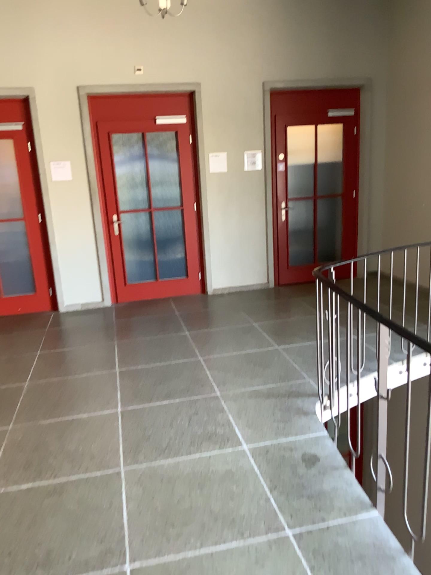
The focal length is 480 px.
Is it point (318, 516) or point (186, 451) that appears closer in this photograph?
point (318, 516)

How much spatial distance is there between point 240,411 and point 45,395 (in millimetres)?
1437

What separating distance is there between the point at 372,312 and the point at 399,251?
52.9 inches

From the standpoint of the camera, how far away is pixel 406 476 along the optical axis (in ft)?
6.28

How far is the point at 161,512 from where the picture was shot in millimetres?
2215

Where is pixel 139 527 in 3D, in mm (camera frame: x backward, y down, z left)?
(-2121, 1096, 335)

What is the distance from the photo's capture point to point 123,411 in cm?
315

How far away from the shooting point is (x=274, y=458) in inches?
101

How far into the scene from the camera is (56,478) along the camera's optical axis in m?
2.50

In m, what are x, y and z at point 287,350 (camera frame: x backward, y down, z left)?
(-4.03, 0.58, -0.61)

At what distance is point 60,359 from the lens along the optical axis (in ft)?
13.4

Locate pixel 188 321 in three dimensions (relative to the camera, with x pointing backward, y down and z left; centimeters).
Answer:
(-487, 41, 26)

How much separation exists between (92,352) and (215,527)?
7.90ft

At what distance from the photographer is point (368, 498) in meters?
2.23

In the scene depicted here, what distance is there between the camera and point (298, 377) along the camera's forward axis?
139 inches

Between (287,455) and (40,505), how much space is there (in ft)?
4.19

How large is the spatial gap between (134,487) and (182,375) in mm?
1312

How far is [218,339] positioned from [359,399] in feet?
6.96

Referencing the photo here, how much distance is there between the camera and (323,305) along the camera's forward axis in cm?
284
